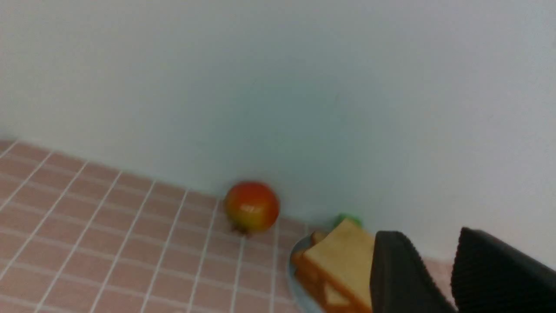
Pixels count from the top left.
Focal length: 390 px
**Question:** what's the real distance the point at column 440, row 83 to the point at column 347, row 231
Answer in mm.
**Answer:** 235

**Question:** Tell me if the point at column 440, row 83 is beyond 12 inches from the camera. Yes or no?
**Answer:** Yes

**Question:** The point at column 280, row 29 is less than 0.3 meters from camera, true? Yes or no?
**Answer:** No

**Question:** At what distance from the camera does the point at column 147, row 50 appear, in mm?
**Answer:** 464

